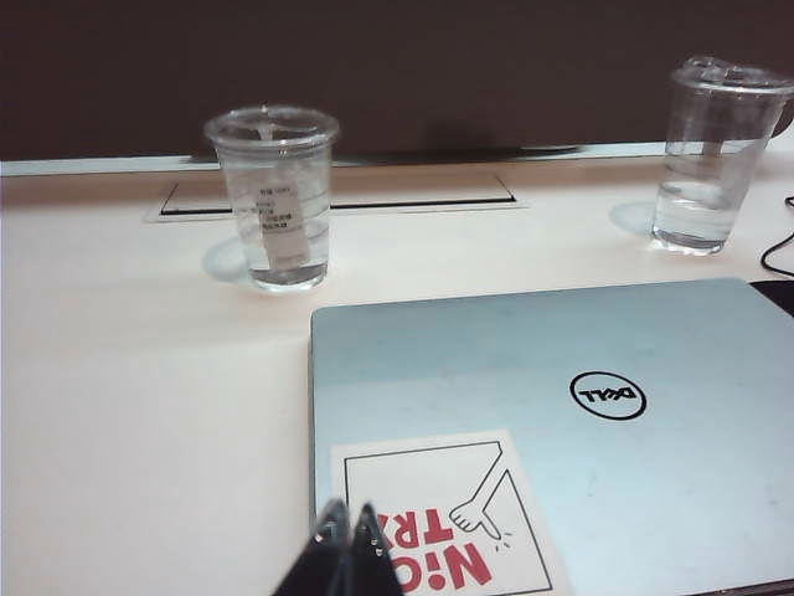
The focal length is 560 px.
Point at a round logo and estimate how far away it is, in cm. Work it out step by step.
Pixel: (611, 396)
Endpoints: (572, 395), (644, 395)
Size in the image = 644 - 572 = 72 px
Physical size ≈ 4.0 cm
Distance from the camera = focal length * physical size / size in the image = 560 * 4.0 / 72 = 31.1 cm
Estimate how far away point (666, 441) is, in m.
0.287
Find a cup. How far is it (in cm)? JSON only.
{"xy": [271, 148], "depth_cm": 37.9}
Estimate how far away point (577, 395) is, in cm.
31.5
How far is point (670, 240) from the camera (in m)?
0.519
